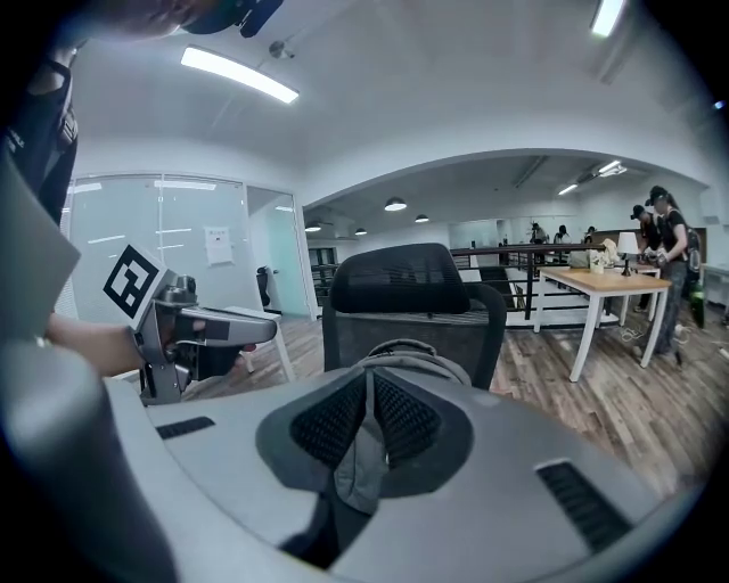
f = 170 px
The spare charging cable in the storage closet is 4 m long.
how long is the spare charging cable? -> 4 m
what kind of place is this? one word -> Office
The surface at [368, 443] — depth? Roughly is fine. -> About 0.3 metres.
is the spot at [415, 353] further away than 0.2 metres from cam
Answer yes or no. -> Yes.
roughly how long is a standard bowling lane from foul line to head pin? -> It's about 18.3 m, or 60 feet.
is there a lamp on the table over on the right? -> Yes, there's a lamp with a white shade on it.
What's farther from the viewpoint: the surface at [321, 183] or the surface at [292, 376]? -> The surface at [321, 183].
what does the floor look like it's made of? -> Wood or wood-look planks
